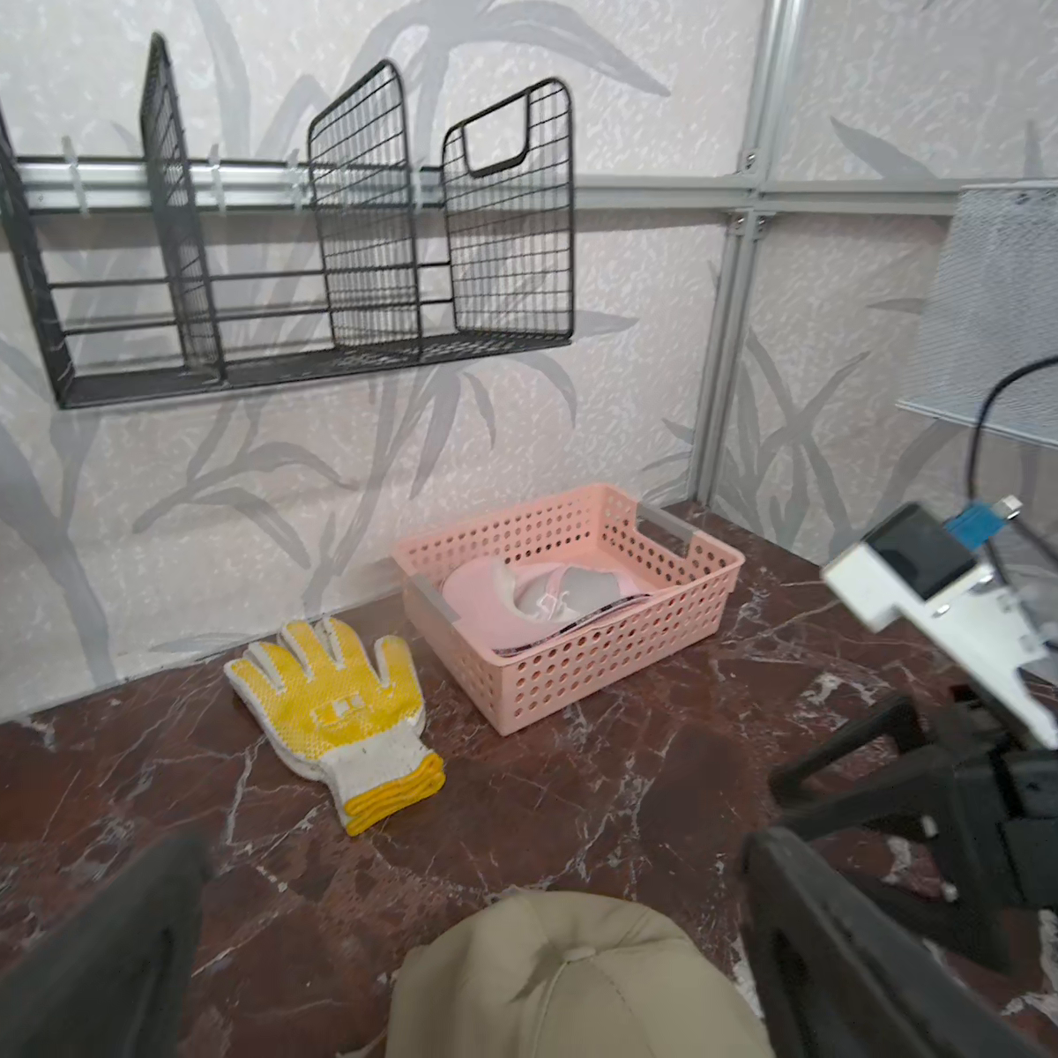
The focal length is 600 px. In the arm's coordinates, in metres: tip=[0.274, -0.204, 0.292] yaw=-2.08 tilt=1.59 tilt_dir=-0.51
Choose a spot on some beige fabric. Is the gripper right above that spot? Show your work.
Beige fabric: pixel (570, 975)
Going straight down, the gripper lands: below the image
Offset right in the image ≈ 0.042 m
Offset up in the image ≈ 0.078 m
Image right, in the arm's axes = (cos(yaw), sin(yaw)) = (cos(-2.08), sin(-2.08)) = (-0.487, -0.873)
Image up, in the arm's axes = (-sin(yaw), cos(yaw)) = (0.873, -0.487)
Move = offset right × image right + offset up × image up = 0.042 × (-0.487, -0.873) + 0.078 × (0.873, -0.487) = (0.048, -0.075) m
New position = tip + move = (0.274, -0.204) + (0.048, -0.075) = (0.322, -0.279) m
Distance to move = √(0.048² + (-0.075)²) = 0.089 m
Lined up (within 0.02 m)? 0.089 ≥ 0.02, so no
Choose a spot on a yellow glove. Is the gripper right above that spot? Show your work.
Yellow glove: pixel (341, 718)
Going straight down, the gripper lands: below the image
Offset right in the image ≈ -0.107 m
Offset up in the image ≈ 0.318 m
Image right, in the arm's axes = (cos(yaw), sin(yaw)) = (cos(-2.08), sin(-2.08)) = (-0.487, -0.873)
Image up, in the arm's axes = (-sin(yaw), cos(yaw)) = (0.873, -0.487)
Move = offset right × image right + offset up × image up = -0.107 × (-0.487, -0.873) + 0.318 × (0.873, -0.487) = (0.330, -0.061) m
New position = tip + move = (0.274, -0.204) + (0.330, -0.061) = (0.604, -0.265) m
Distance to move = √(0.330² + (-0.061)²) = 0.336 m
Lined up (within 0.02 m)? 0.336 ≥ 0.02, so no
